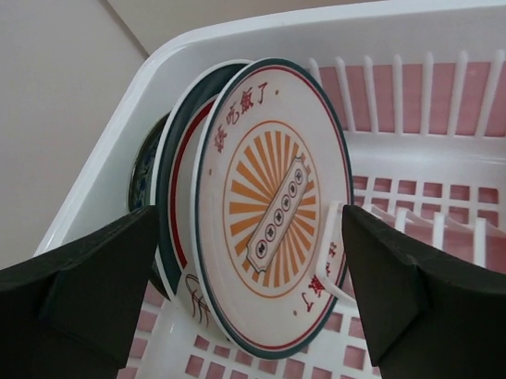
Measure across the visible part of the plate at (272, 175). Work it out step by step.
Real size: about 16.8 cm
Edges: (258, 356), (284, 60)
Size in the image = sqrt((284 - 258)^2 + (356 - 60)^2) = 297 px
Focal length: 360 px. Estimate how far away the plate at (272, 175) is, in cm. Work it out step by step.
Distance from the camera = focal length * real size / size in the image = 360 * 16.8 / 297 = 20.4 cm
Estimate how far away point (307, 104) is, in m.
0.251
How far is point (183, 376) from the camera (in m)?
0.282
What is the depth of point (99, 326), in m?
0.099
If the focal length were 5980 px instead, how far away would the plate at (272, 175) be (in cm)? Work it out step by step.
Distance from the camera = focal length * real size / size in the image = 5980 * 16.8 / 297 = 338.3 cm
